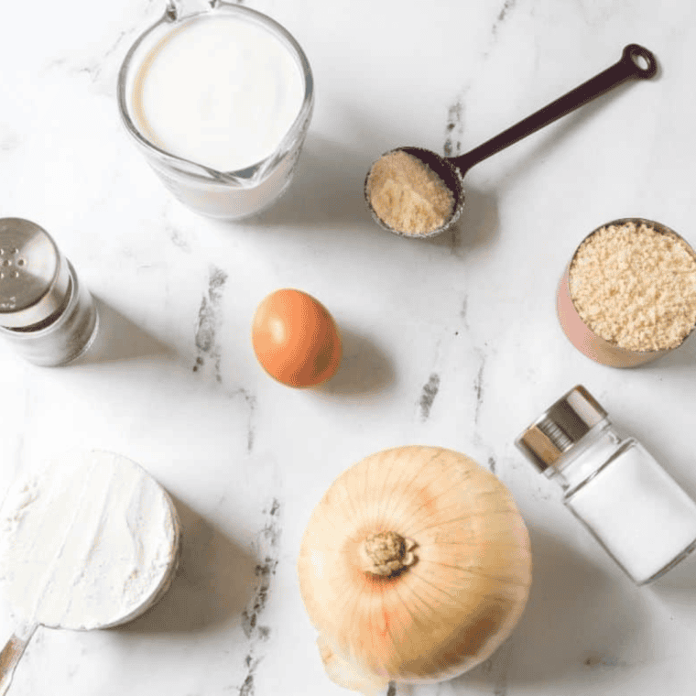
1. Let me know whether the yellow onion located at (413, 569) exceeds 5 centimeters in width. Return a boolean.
true
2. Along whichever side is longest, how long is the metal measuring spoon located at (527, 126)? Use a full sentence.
The real-world length of the metal measuring spoon located at (527, 126) comes to approximately 18.0 centimeters.
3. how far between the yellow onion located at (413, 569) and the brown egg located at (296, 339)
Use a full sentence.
The straight-line distance between the yellow onion located at (413, 569) and the brown egg located at (296, 339) is 13.4 centimeters.
